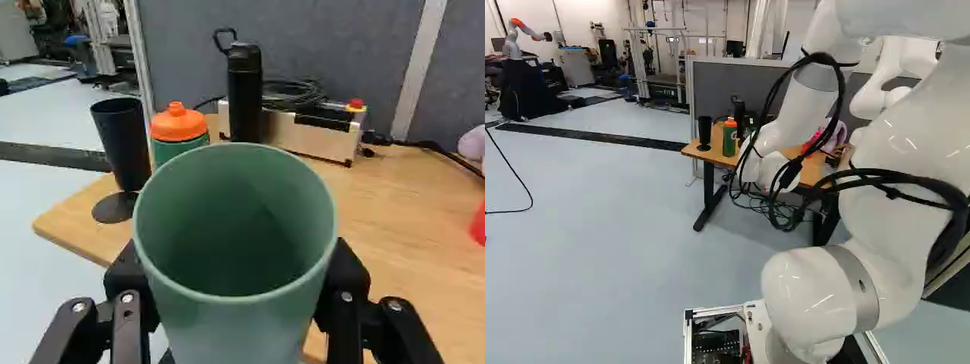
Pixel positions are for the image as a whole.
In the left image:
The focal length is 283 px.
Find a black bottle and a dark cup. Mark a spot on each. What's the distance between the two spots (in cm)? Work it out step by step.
Black bottle: pixel (244, 90), depth ≈ 54.9 cm
Dark cup: pixel (124, 143), depth ≈ 46.9 cm
Gap across the image ≈ 22.9 cm
Depth gap = 54.9 - 46.9 = 8.0 cm
Distance = √(gap across the image² + depth gap²) = √(22.9² + 8.0²) = 24.3 cm
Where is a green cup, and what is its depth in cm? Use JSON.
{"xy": [234, 345], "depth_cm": 9.1}
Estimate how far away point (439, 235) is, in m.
0.441
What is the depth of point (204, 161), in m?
0.129
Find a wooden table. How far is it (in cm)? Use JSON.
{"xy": [419, 270], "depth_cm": 38.7}
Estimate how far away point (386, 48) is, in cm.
66.4
